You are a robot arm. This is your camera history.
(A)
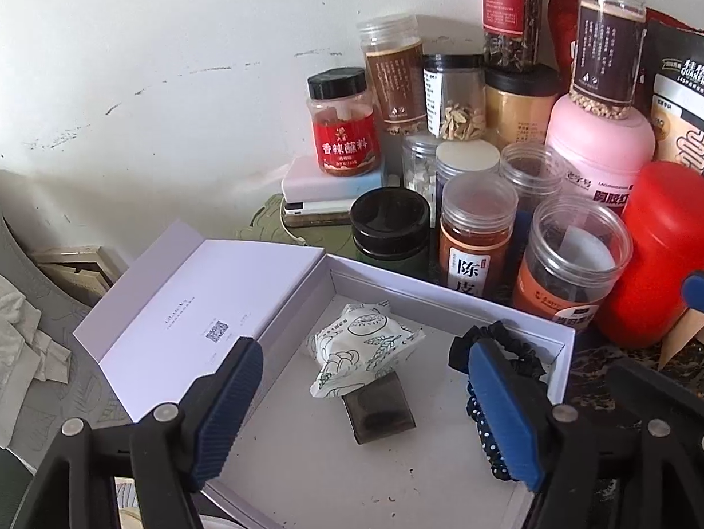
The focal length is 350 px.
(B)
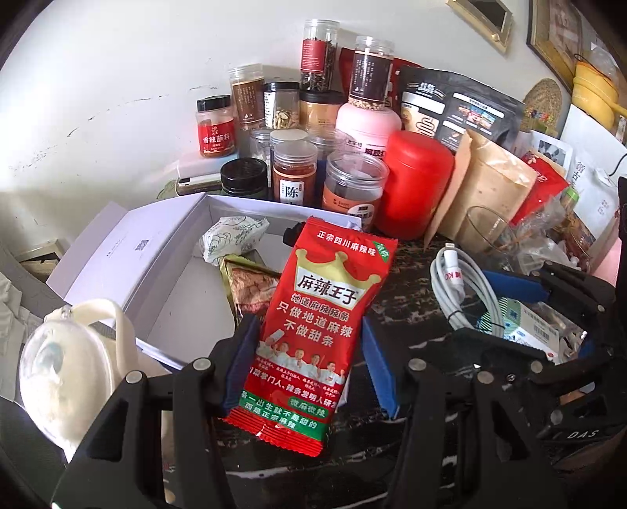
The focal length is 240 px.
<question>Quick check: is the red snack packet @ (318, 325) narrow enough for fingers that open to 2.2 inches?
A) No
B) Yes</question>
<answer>B</answer>
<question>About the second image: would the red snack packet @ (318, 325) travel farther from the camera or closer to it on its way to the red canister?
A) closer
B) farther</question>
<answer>B</answer>
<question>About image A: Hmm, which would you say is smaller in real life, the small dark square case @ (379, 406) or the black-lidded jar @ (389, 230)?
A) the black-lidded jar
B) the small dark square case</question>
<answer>B</answer>
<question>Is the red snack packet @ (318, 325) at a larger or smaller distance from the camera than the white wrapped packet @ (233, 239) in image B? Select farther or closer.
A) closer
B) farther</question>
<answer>A</answer>
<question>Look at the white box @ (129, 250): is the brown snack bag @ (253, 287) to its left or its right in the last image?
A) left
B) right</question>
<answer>B</answer>
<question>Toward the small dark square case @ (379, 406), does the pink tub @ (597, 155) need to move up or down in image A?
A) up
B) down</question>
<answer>B</answer>
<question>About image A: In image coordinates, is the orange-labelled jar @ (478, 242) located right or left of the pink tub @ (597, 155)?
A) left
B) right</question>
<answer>A</answer>
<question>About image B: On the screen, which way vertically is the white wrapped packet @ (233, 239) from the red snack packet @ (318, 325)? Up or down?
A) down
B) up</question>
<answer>B</answer>
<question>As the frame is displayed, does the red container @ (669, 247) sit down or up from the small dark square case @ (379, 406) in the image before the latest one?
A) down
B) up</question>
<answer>B</answer>
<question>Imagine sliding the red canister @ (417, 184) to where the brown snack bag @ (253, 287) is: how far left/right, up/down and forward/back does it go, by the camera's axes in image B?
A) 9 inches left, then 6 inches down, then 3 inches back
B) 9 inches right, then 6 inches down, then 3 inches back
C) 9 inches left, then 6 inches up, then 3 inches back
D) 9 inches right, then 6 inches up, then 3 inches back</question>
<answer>A</answer>
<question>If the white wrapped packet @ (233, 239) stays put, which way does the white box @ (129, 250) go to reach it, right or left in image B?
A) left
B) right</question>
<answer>B</answer>
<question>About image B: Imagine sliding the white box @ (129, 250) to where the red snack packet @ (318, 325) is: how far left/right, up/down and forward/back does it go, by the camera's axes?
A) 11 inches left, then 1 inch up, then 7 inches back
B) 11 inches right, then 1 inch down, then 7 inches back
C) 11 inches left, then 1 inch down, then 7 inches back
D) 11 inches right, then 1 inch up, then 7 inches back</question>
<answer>B</answer>
